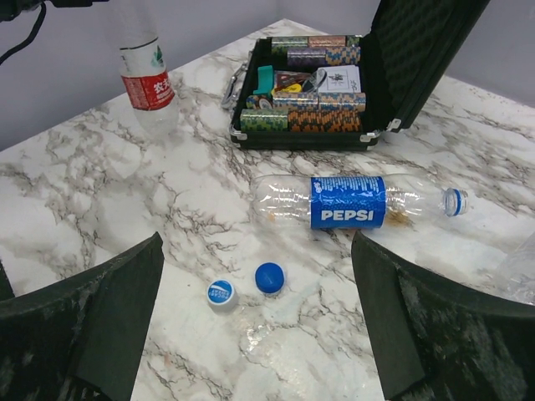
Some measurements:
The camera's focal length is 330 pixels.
With the photo rotated by one half turn, is the blue-labelled Pepsi bottle at (347, 201) to the right or left of the blue-and-white cap at (221, 294)?
Left
If the blue-labelled Pepsi bottle at (347, 201) slid straight toward the gripper, which way would it move across this image, right or left?
Left
